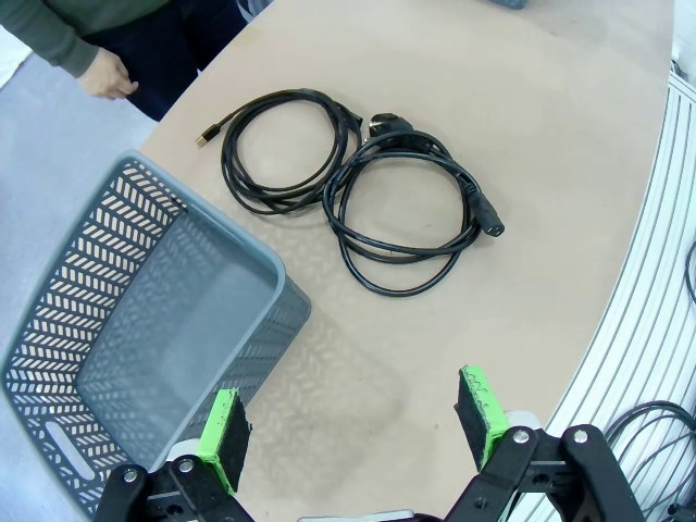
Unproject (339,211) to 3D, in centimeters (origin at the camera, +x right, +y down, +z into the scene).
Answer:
(-0.8, -5.6, 40.1)

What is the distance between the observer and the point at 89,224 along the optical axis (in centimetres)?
33.2

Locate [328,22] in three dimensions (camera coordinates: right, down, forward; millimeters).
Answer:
(-27, -343, 480)

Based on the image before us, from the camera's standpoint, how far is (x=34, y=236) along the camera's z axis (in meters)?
1.470

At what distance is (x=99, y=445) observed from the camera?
0.351 metres

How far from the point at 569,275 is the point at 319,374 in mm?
272

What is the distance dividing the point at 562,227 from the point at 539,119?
13.6 cm

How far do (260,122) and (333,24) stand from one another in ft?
0.602

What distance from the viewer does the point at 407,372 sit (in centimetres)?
36.2

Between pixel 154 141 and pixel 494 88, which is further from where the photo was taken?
pixel 154 141

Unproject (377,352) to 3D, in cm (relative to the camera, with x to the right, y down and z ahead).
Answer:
(2.9, 8.3, 37.1)

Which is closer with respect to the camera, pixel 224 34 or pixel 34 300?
pixel 34 300

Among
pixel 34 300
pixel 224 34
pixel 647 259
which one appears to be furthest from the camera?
pixel 224 34

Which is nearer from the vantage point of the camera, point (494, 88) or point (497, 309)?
point (497, 309)

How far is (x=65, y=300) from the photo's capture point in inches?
13.63

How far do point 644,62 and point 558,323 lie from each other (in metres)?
0.424

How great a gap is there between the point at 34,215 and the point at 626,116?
7.261ft

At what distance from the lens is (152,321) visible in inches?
16.19

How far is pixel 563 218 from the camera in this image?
0.373 m

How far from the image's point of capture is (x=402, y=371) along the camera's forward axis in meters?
0.363

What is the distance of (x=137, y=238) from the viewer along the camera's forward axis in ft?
1.309

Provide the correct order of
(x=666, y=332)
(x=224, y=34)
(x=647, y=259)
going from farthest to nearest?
1. (x=224, y=34)
2. (x=666, y=332)
3. (x=647, y=259)

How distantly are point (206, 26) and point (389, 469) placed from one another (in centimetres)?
86.0
